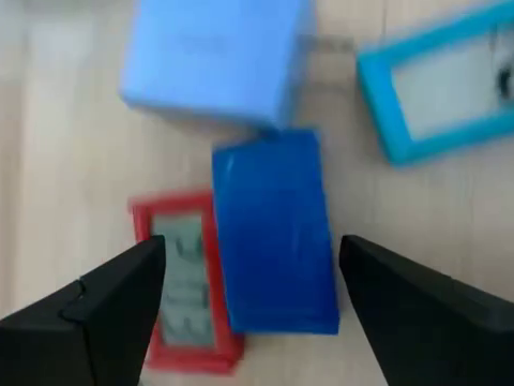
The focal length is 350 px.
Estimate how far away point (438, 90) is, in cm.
10.1
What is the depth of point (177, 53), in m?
0.113
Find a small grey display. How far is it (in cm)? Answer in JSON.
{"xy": [185, 317], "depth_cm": 12.7}
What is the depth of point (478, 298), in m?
0.065
